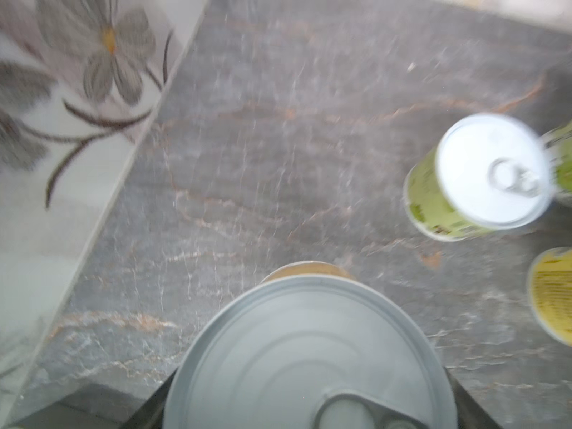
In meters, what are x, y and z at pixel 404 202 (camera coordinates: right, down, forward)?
(0.107, -0.010, 0.205)

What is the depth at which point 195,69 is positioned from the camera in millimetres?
256

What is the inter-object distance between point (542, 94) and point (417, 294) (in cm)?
23.5

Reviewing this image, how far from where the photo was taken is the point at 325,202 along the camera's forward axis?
0.697 ft

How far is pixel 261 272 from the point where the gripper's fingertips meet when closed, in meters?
0.115

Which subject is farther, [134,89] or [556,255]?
[134,89]

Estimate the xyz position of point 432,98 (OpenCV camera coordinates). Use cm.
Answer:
(14.8, -10.9, 22.4)

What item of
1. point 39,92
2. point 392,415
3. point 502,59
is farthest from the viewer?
point 502,59

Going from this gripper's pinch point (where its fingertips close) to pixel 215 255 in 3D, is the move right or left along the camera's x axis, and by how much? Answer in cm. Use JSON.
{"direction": "left", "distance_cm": 6.8}

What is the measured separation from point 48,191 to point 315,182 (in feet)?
0.751

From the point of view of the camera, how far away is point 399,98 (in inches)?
8.96

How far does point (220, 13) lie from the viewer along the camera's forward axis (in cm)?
27.0

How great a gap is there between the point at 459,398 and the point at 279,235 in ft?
0.534

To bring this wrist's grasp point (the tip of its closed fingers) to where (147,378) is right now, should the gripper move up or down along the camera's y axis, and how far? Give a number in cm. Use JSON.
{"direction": "down", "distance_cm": 6.8}

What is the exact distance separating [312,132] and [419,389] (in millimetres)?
205

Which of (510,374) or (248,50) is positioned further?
(248,50)

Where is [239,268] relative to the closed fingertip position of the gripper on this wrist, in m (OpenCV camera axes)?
(-0.047, -0.008, 0.114)

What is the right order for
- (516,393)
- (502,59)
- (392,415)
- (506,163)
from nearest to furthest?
1. (392,415)
2. (506,163)
3. (516,393)
4. (502,59)

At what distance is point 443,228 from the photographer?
0.172m

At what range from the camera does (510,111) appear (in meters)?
0.214

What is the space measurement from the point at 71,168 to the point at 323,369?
10.96 inches

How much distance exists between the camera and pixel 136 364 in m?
0.201

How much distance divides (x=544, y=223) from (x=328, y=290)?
0.823 ft

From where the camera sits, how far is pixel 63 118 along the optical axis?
0.223 m

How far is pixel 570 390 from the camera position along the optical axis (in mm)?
162

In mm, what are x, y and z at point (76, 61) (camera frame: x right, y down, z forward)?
(-172, -119, 218)

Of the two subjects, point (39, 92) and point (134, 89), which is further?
point (134, 89)
